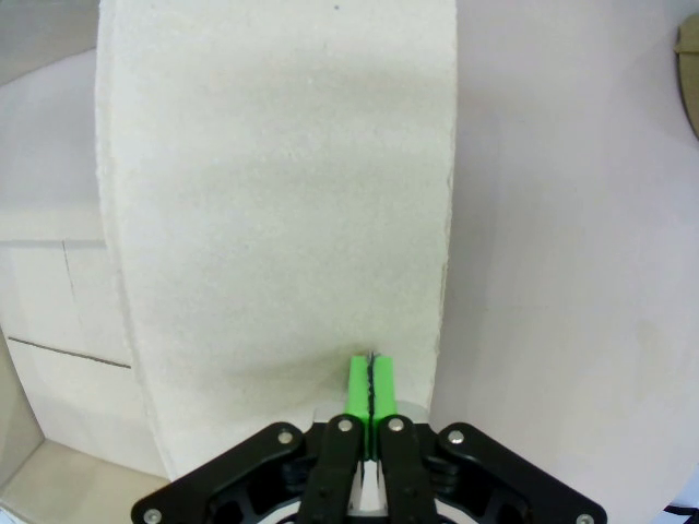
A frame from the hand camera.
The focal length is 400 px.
Query: Is the camera closer to the spot at (464,92) than to the spot at (291,313)?
Result: No.
Query: Estimate depth: the spot at (296,284). [inches] Round it. Don't use digits.
Result: Five inches.
Query: How far into the scene is the spot at (352,84), counting from the camera, in inches? Round it. Don't use digits.
Result: Five inches.
